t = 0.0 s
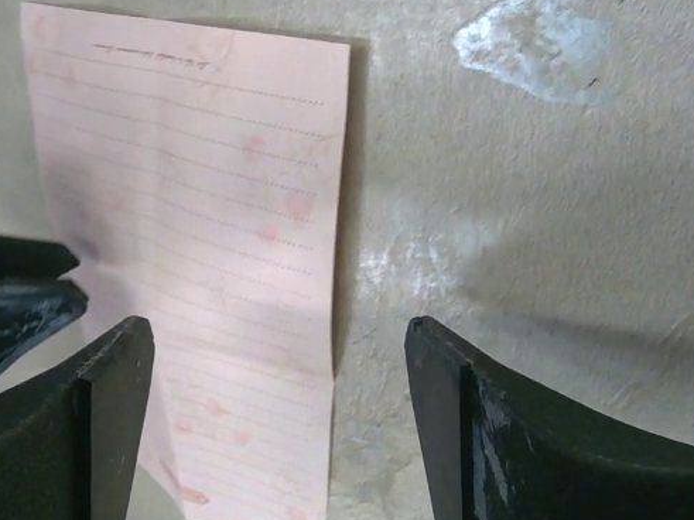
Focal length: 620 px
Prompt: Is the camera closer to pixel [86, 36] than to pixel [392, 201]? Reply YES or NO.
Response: NO

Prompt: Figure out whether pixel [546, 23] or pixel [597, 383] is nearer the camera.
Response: pixel [546, 23]

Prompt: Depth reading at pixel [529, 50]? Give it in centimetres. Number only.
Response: 13.1

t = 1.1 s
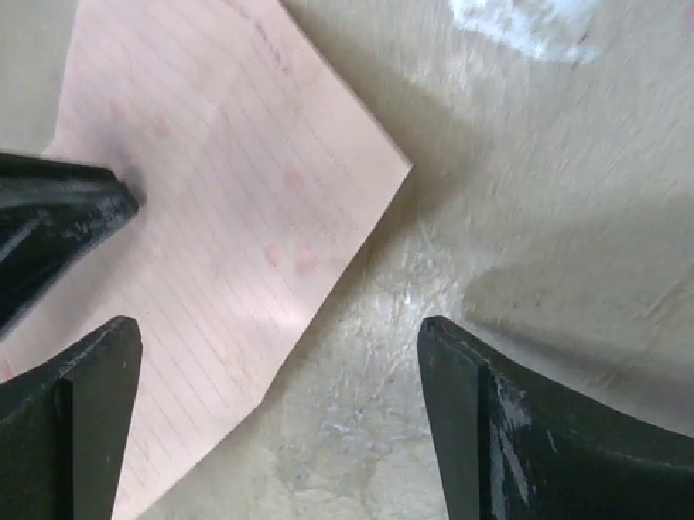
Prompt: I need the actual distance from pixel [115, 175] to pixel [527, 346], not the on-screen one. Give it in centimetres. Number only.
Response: 15.2

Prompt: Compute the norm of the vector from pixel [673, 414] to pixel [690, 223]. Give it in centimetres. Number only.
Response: 4.3

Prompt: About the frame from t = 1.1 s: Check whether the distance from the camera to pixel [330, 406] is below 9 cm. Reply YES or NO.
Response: NO

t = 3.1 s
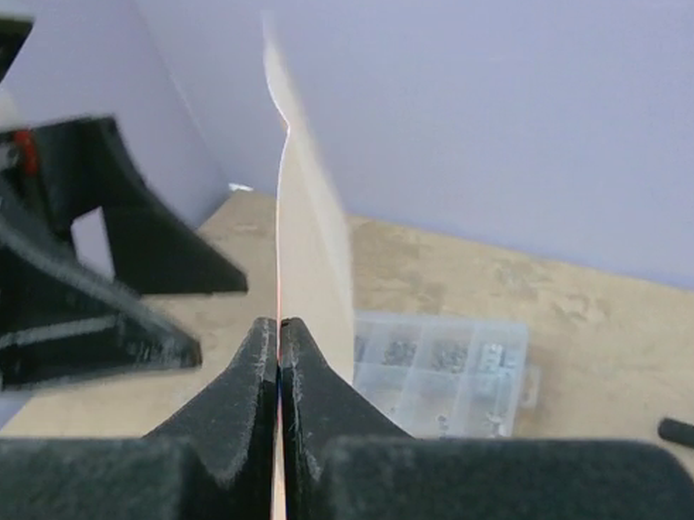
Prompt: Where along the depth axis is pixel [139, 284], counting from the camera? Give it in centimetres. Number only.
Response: 32.8

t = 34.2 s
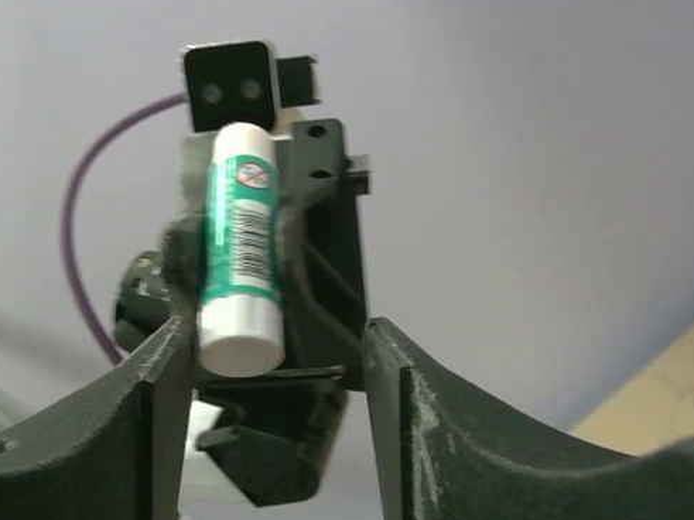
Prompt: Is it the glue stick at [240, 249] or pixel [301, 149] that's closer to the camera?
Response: glue stick at [240, 249]

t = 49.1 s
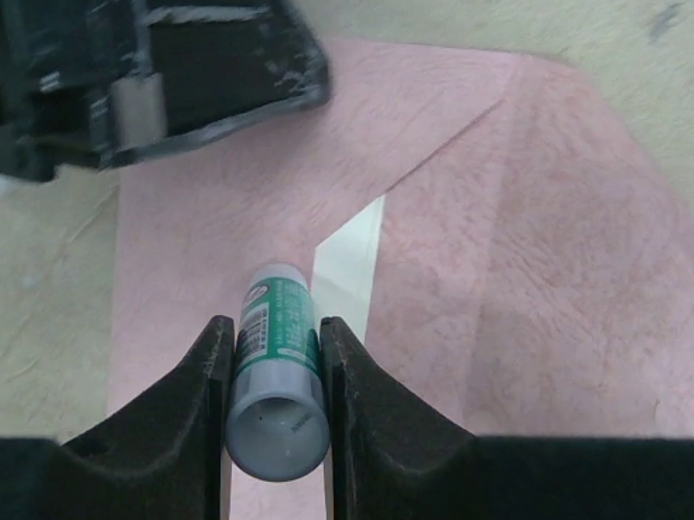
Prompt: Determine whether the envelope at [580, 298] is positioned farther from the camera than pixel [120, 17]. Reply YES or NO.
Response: YES

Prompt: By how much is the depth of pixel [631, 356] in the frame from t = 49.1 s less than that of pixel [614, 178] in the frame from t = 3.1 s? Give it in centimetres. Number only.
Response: 40.9

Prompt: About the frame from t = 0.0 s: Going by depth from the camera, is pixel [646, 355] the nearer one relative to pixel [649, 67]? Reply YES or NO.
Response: NO

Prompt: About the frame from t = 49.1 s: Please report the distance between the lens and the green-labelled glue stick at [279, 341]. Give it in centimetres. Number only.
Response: 12.7

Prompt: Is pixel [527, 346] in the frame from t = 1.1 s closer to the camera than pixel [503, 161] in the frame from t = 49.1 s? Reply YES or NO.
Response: YES

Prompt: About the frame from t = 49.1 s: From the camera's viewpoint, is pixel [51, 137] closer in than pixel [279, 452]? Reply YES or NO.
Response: YES

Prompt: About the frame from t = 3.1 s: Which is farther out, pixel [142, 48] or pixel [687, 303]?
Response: pixel [142, 48]

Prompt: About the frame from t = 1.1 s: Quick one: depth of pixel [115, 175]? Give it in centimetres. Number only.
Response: 21.7

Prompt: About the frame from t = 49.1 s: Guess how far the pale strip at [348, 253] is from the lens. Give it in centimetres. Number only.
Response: 18.3

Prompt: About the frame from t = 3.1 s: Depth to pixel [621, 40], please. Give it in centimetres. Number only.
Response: 50.5

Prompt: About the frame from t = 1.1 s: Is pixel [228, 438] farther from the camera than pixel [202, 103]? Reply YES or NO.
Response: YES

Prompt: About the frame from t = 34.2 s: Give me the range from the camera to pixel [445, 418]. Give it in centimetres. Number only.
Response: 9.5

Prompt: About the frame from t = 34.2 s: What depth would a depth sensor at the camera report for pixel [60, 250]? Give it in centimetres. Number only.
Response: 72.9

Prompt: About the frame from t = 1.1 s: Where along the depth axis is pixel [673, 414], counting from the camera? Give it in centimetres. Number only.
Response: 14.0

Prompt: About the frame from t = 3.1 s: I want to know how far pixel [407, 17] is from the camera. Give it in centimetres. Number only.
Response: 60.4

